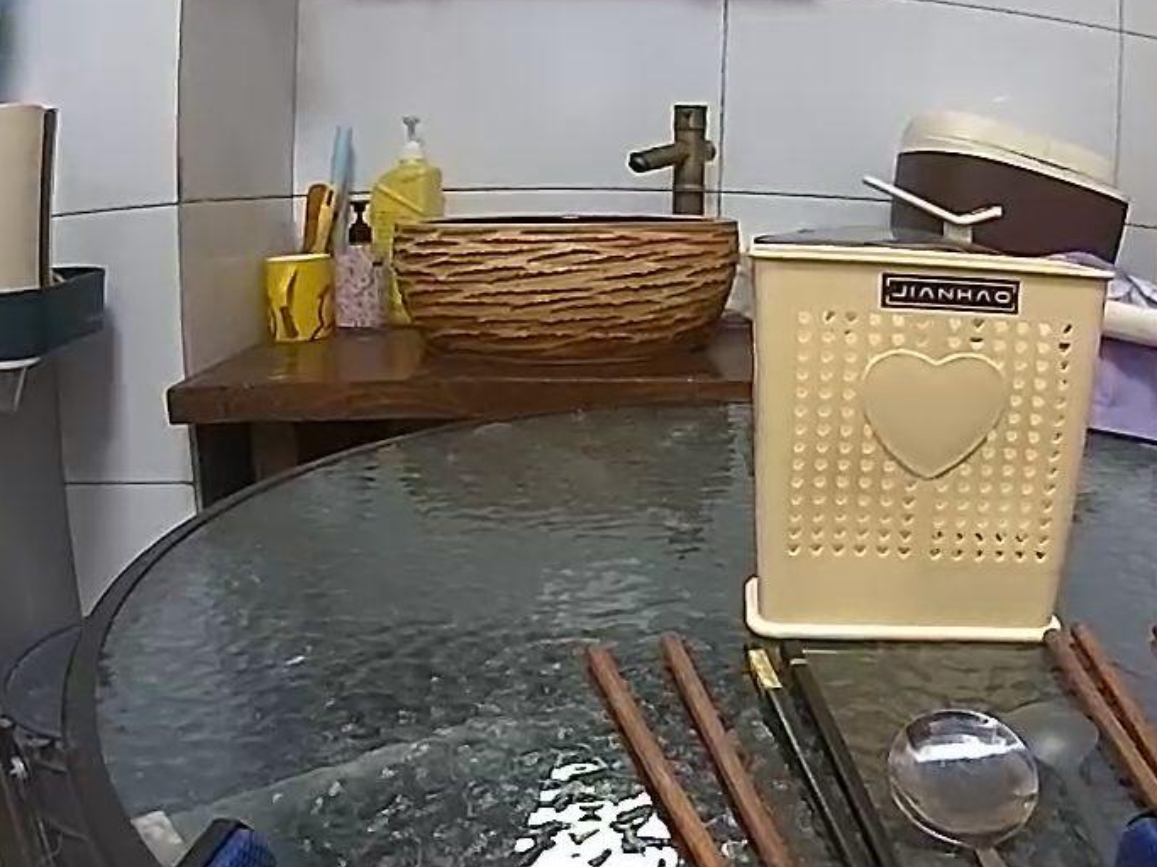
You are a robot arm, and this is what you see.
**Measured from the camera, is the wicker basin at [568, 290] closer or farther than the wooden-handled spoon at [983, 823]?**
Farther

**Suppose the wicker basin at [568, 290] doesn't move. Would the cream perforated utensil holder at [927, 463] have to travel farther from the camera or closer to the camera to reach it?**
Farther

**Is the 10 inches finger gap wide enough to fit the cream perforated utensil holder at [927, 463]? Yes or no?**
Yes

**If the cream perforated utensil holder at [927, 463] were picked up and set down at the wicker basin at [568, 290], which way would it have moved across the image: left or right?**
Left

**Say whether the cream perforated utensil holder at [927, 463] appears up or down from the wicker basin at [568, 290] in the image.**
Down

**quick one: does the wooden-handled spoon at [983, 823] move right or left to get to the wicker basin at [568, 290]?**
Left

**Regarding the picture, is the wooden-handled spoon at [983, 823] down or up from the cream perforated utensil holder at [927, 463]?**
Down

